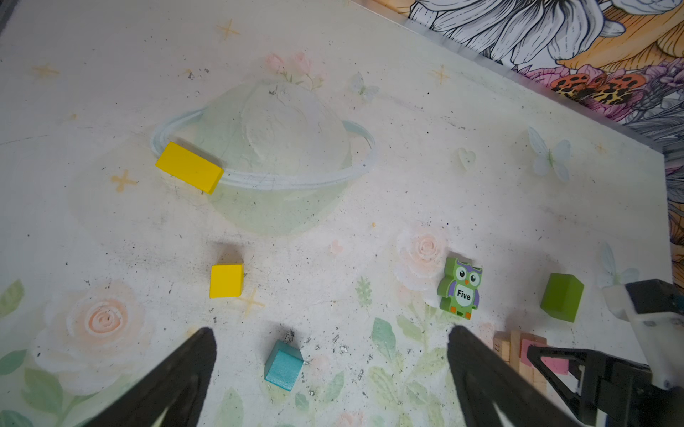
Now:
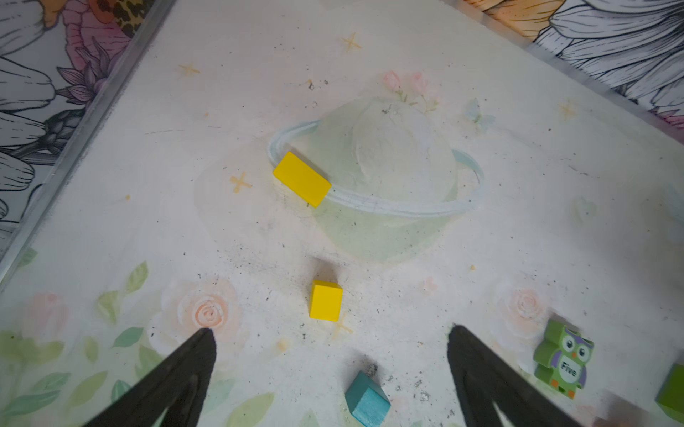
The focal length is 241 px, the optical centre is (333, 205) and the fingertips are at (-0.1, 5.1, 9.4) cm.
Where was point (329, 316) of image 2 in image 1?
[229, 294]
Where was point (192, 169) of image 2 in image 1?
[64, 175]
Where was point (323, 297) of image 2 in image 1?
[221, 278]
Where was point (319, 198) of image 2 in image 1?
[213, 184]
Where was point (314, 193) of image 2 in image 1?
[206, 180]
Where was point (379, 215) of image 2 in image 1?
[278, 191]
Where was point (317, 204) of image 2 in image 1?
[211, 190]
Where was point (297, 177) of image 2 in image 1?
[186, 167]
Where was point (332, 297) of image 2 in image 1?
[231, 276]
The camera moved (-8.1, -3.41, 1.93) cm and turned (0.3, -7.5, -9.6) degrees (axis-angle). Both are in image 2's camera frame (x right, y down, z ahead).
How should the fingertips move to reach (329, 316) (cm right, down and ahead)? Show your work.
In image 1: (229, 294)
Lens distortion: small
With the camera's turn undone = (229, 294) rotated by (-0.3, 7.5, 9.6) degrees = (252, 276)
Disparity in x = 252 - 329 = -77 px
Pixels from centre = 252 - 333 = -81 px
Depth = (focal length · move right - pixels from centre · move ahead) / disparity = (241 · (-8.1) - (-81) · 1.93) / (-77) = (-1952.1 - (-156.33)) / (-77) = -1795.77 / (-77) = 23.3 cm
Right of the camera ≈ -0.4 cm
Down from the camera ≈ 10.0 cm
From the fingertips = (right, down, depth) - fingertips = (-0.4, 10.0, 23.3) - (-0.1, 5.1, 9.4) = (-0.3, 4.9, 13.9) cm
Between the fingers? no
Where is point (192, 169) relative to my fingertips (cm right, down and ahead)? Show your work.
In image 1: (64, 175)
Lens distortion: small
With the camera's turn undone = (64, 175) rotated by (-0.3, 7.5, 9.6) degrees = (133, 143)
Disparity in x = 133 - 192 = -59 px
Pixels from centre = 133 - 333 = -200 px
Depth = (focal length · move right - pixels from centre · move ahead) / disparity = (241 · (-8.1) - (-200) · 1.93) / (-59) = (-1952.1 - (-386)) / (-59) = -1566.1 / (-59) = 26.5 cm
Right of the camera ≈ -15.5 cm
Down from the camera ≈ -3.6 cm
From the fingertips = (right, down, depth) - fingertips = (-15.5, -3.6, 26.5) - (-0.1, 5.1, 9.4) = (-15.4, -8.7, 17.1) cm
Between the fingers? no
